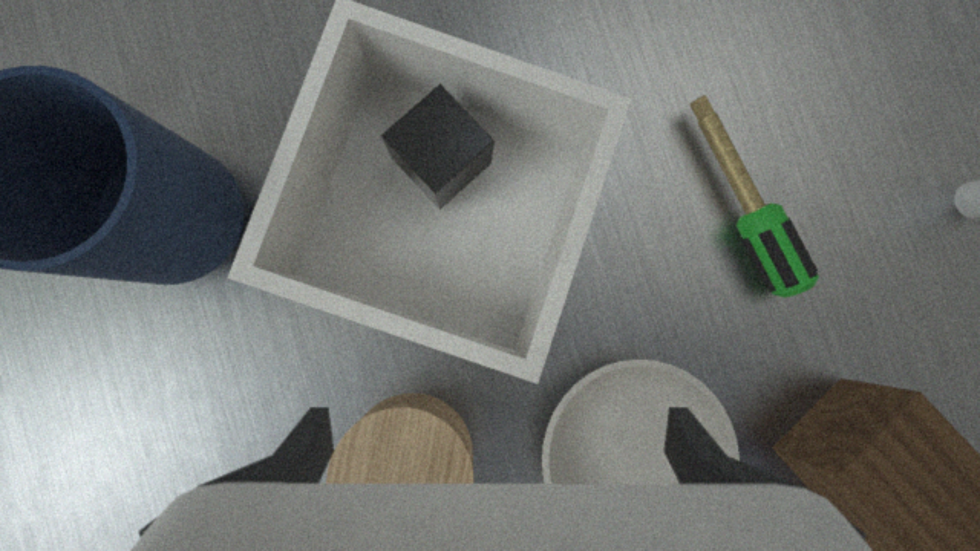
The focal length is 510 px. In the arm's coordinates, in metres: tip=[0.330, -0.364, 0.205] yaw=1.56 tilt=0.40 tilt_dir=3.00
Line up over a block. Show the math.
Block: pixel (440, 146)
Going straight down, the gripper lands at: (484, 375)
Offset right in the picture ≈ -0.019 m
Offset up in the picture ≈ 0.101 m
Picture right, in the arm's axes = (cos(yaw), sin(yaw)) = (cos(1.56), sin(1.56)) = (0.011, 1.000)
Picture up, in the arm's axes = (-sin(yaw), cos(yaw)) = (-1.000, 0.011)
Move = offset right × picture right + offset up × picture up = -0.019 × (0.011, 1.000) + 0.101 × (-1.000, 0.011) = (-0.101, -0.018) m
New position = tip + move = (0.330, -0.364) + (-0.101, -0.018) = (0.229, -0.382) m
Distance to move = √((-0.101)² + (-0.018)²) = 0.103 m
Lined up already (within 0.02 m)? 0.103 ≥ 0.02, so no
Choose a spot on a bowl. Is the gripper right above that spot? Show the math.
Bowl: pixel (627, 424)
Going straight down, the gripper lands at: (484, 375)
Offset right in the picture ≈ 0.068 m
Offset up in the picture ≈ -0.023 m
Picture right, in the arm's axes = (cos(yaw), sin(yaw)) = (cos(1.56), sin(1.56)) = (0.011, 1.000)
Picture up, in the arm's axes = (-sin(yaw), cos(yaw)) = (-1.000, 0.011)
Move = offset right × picture right + offset up × picture up = 0.068 × (0.011, 1.000) + (-0.023) × (-1.000, 0.011) = (0.024, 0.068) m
New position = tip + move = (0.330, -0.364) + (0.024, 0.068) = (0.354, -0.296) m
Distance to move = √(0.024² + 0.068²) = 0.072 m
Lined up (within 0.02 m)? 0.072 ≥ 0.02, so no
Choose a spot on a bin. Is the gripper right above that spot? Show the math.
Bin: pixel (395, 230)
Going straight down, the gripper lands at: (484, 375)
Offset right in the picture ≈ -0.043 m
Offset up in the picture ≈ 0.071 m
Picture right, in the arm's axes = (cos(yaw), sin(yaw)) = (cos(1.56), sin(1.56)) = (0.011, 1.000)
Picture up, in the arm's axes = (-sin(yaw), cos(yaw)) = (-1.000, 0.011)
Move = offset right × picture right + offset up × picture up = -0.043 × (0.011, 1.000) + 0.071 × (-1.000, 0.011) = (-0.071, -0.042) m
New position = tip + move = (0.330, -0.364) + (-0.071, -0.042) = (0.259, -0.406) m
Distance to move = √((-0.071)² + (-0.042)²) = 0.082 m
Lined up (within 0.02 m)? 0.082 ≥ 0.02, so no
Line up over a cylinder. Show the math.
Cylinder: pixel (405, 444)
Going straight down, the gripper lands at: (484, 375)
Offset right in the picture ≈ -0.033 m
Offset up in the picture ≈ -0.022 m
Picture right, in the arm's axes = (cos(yaw), sin(yaw)) = (cos(1.56), sin(1.56)) = (0.011, 1.000)
Picture up, in the arm's axes = (-sin(yaw), cos(yaw)) = (-1.000, 0.011)
Move = offset right × picture right + offset up × picture up = -0.033 × (0.011, 1.000) + (-0.022) × (-1.000, 0.011) = (0.022, -0.033) m
New position = tip + move = (0.330, -0.364) + (0.022, -0.033) = (0.352, -0.397) m
Distance to move = √(0.022² + (-0.033)²) = 0.040 m
Lined up already (within 0.02 m)? 0.040 ≥ 0.02, so no
